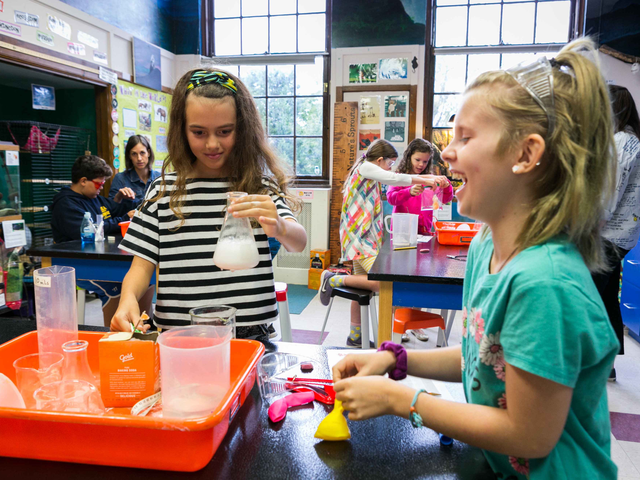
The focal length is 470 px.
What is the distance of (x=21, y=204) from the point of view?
4439mm

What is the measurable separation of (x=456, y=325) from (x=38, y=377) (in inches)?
152

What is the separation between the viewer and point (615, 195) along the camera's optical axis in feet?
2.22

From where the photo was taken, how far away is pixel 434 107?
5.15 metres

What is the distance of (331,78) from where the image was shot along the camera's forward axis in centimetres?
525

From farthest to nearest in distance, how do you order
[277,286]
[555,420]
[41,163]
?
[41,163]
[277,286]
[555,420]

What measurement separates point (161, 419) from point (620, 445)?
2323 millimetres

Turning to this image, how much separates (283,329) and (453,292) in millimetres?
873

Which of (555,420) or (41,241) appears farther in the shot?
(41,241)

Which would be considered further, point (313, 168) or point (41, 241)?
point (313, 168)

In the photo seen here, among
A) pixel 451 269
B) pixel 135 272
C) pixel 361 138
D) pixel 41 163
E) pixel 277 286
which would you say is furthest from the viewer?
pixel 361 138

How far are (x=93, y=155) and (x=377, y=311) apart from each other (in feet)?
9.19

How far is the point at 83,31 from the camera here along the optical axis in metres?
3.96

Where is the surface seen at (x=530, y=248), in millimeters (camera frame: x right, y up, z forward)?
(285, -11, 647)

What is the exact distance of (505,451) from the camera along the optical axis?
0.63 meters

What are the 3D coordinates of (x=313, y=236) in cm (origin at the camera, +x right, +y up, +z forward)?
(-7, 4, 526)

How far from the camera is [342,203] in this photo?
15.7ft

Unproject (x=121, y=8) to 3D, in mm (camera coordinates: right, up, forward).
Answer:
(-1901, 2213, 4445)

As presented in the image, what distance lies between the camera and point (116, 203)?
3730mm

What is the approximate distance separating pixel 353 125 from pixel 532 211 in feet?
15.3

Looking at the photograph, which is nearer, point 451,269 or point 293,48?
point 451,269

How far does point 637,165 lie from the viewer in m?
2.60

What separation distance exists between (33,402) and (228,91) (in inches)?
34.2
